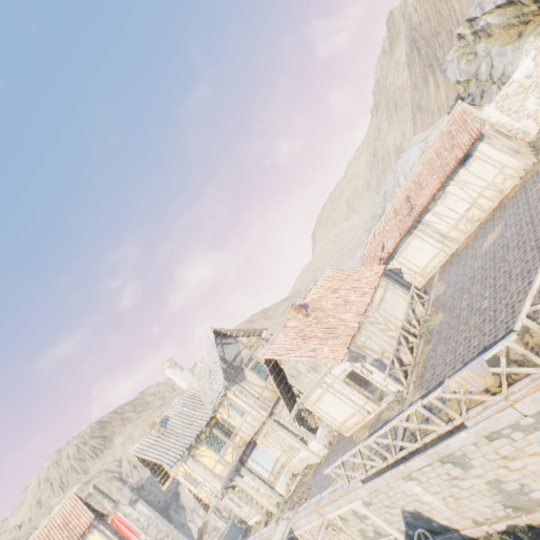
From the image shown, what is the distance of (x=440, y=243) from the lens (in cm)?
1924

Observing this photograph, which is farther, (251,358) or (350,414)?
(251,358)

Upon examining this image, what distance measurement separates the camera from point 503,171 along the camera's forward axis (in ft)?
51.4

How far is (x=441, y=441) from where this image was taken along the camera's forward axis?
31.3 ft

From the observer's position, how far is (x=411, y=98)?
72.1 m

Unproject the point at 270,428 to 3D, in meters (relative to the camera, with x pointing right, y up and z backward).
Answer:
(0.15, -10.03, -22.21)

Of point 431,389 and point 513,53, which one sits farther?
point 513,53

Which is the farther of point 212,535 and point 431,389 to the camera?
point 212,535

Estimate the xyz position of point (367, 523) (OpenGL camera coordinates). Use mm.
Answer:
(4110, -10487, -14376)

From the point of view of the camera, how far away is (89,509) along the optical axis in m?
25.9

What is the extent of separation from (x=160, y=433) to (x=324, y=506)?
41.7 ft

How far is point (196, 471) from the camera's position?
858 inches

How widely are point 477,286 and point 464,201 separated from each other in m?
6.36

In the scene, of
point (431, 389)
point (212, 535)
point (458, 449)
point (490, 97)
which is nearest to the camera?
point (458, 449)

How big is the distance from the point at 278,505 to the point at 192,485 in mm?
5867

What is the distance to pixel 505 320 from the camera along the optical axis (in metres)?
9.83

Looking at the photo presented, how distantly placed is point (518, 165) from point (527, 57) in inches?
218

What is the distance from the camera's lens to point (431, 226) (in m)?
19.0

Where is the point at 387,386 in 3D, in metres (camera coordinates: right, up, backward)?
(5.15, -5.00, -14.59)

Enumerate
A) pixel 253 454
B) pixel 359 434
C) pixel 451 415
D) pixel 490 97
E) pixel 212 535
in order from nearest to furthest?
pixel 451 415
pixel 359 434
pixel 490 97
pixel 253 454
pixel 212 535

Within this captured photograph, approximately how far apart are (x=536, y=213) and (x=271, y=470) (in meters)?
21.6

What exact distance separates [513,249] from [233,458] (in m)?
20.2

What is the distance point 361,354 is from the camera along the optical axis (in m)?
14.6
